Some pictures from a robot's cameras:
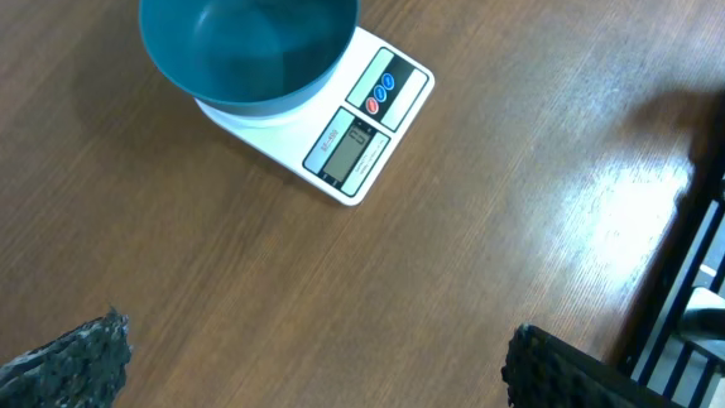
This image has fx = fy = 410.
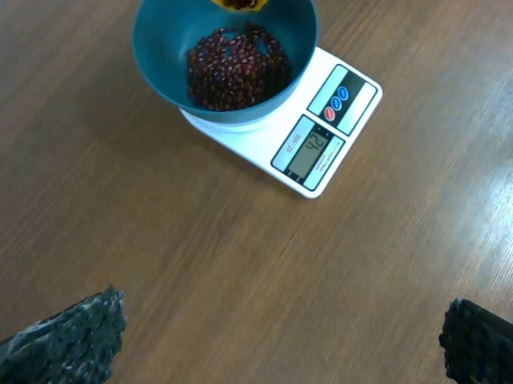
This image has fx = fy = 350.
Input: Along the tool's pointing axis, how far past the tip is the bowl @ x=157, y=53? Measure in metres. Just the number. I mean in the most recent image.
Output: 0.293
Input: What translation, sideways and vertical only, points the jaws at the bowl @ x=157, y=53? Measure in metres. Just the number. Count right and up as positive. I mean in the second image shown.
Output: (-0.129, 0.046)
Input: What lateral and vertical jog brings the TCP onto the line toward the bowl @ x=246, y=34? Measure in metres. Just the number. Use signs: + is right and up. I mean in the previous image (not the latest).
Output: (-0.071, 0.042)
